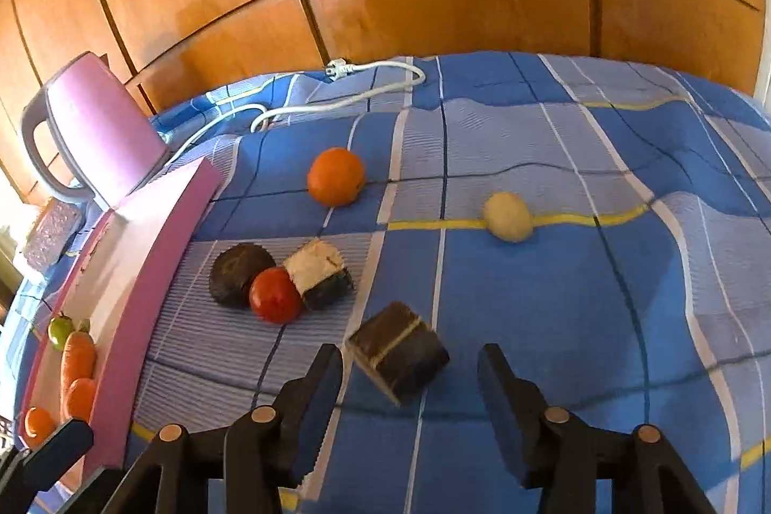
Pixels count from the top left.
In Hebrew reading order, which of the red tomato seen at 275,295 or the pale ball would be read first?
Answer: the pale ball
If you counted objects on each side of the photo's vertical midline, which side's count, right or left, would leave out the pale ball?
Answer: left
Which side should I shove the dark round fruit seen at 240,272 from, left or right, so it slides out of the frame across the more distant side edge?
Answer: left
